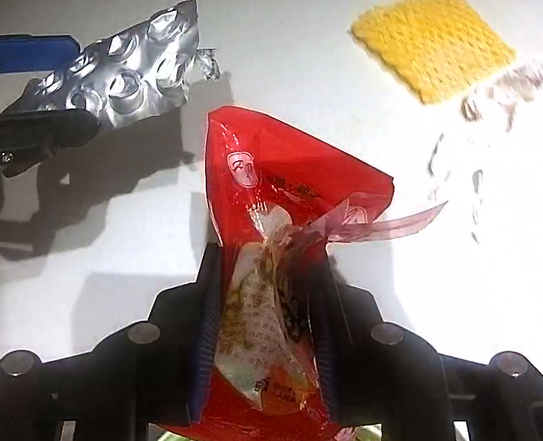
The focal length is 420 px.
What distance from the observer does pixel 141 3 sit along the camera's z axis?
1.073 ft

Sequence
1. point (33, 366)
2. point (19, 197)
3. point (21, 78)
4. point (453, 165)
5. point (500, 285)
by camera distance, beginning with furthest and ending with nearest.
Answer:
1. point (21, 78)
2. point (19, 197)
3. point (453, 165)
4. point (500, 285)
5. point (33, 366)

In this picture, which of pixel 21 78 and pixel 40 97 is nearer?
pixel 40 97

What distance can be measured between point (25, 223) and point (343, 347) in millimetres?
249

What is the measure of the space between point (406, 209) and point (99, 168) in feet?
0.64

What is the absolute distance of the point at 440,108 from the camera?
0.24m

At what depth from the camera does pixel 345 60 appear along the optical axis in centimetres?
26.9

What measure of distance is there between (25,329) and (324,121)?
0.23m

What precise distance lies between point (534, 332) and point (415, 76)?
0.17 meters

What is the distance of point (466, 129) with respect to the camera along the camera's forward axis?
9.27 inches

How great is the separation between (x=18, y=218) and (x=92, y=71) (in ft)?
0.49

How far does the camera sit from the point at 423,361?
0.232 ft

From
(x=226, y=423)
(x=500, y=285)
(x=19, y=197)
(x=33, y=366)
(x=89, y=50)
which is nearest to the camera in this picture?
(x=33, y=366)

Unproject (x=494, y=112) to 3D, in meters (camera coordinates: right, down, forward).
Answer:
(0.133, -0.059, 0.216)

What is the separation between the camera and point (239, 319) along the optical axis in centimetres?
11.0

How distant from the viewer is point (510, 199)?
215mm

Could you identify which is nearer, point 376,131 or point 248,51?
point 376,131

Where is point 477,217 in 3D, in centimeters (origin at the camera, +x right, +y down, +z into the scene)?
(11.5, 0.2, 21.4)

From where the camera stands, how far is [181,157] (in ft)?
0.83

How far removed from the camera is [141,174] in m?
0.25

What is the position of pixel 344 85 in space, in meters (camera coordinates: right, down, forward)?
(0.048, -0.087, 0.260)

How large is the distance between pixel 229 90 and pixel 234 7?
3.62 inches

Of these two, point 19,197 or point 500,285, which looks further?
point 19,197
